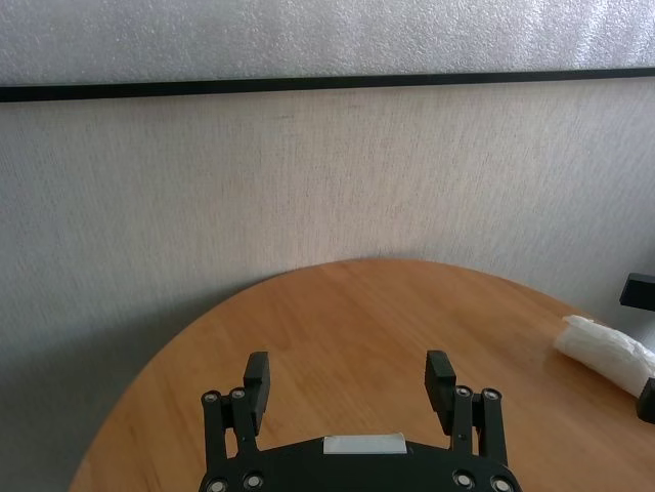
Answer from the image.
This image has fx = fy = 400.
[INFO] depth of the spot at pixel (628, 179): 68.3 cm
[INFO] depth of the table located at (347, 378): 40.4 cm
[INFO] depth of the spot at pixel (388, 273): 54.5 cm
